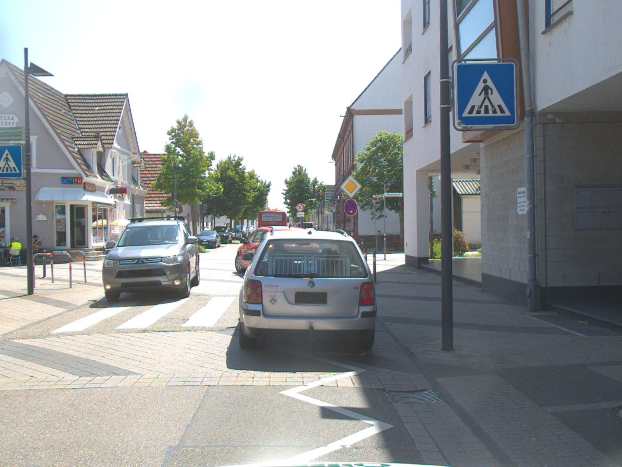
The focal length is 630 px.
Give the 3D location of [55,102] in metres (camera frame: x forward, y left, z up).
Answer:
(34.82, 14.25, 6.93)

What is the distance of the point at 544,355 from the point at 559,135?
4.66 meters

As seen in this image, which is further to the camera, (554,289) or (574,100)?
(554,289)

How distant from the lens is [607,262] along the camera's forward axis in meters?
10.6

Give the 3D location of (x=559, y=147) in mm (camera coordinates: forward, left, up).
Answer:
(10530, -4164, 1371)

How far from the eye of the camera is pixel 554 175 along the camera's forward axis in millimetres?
10523

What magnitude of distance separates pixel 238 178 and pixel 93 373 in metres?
62.9

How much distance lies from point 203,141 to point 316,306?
39.2m

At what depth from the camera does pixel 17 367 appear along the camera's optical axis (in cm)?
722

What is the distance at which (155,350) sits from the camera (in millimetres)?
7887

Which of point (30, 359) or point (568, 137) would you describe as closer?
point (30, 359)

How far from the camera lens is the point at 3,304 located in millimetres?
13118

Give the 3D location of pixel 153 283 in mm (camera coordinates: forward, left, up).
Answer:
(13267, 3338, -1018)

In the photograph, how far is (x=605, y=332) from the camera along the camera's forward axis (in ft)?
26.9

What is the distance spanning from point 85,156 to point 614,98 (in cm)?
2864

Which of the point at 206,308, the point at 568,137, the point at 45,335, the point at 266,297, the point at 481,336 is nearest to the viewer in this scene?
the point at 266,297

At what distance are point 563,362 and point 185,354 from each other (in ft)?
14.3

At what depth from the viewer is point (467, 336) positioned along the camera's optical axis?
8.46 m

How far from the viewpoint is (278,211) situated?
54.7m

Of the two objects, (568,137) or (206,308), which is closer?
(568,137)

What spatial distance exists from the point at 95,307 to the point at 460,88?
28.2 feet

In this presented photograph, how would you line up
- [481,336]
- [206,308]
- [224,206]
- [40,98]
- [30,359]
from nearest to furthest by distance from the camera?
[30,359]
[481,336]
[206,308]
[40,98]
[224,206]

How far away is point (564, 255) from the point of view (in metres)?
10.6
